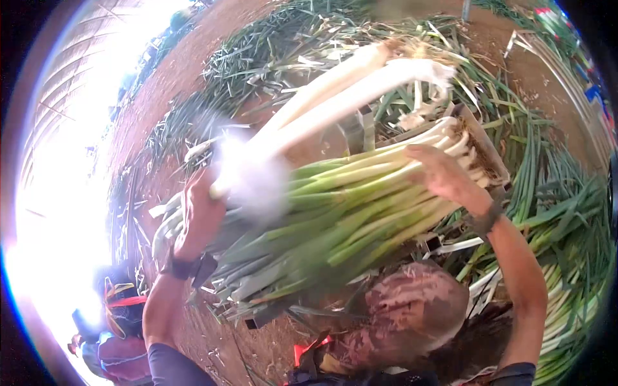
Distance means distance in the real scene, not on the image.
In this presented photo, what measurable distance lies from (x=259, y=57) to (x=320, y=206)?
1332mm

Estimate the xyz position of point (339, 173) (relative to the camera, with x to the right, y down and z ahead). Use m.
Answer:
(0.038, -0.052, 0.439)

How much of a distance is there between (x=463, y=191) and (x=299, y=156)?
72.8cm

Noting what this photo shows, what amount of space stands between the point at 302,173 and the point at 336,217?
5.54 inches

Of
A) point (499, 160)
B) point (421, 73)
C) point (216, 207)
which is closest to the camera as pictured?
point (421, 73)

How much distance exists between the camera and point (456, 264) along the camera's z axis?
601mm

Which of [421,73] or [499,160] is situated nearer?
[421,73]

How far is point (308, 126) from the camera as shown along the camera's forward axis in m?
0.197

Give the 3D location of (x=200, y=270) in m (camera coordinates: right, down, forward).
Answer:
(-0.218, 0.131, 0.285)

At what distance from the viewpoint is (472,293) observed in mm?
509

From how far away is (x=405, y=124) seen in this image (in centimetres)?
24.8

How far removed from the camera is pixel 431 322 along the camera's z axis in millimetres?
200

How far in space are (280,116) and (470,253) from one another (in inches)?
32.38

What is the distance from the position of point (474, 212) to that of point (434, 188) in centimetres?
8.8

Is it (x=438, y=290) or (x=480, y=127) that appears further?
(x=480, y=127)

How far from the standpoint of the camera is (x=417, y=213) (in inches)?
17.27

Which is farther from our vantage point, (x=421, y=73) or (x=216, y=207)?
(x=216, y=207)

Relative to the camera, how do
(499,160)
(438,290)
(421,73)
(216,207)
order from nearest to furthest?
(421,73)
(438,290)
(216,207)
(499,160)

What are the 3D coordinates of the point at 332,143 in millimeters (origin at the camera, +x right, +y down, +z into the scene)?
(42, -238, 864)

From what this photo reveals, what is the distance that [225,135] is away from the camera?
106.6 centimetres

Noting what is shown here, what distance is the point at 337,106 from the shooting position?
18.1cm

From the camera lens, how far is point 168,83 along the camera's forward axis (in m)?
1.896

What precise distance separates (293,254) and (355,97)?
32.4cm
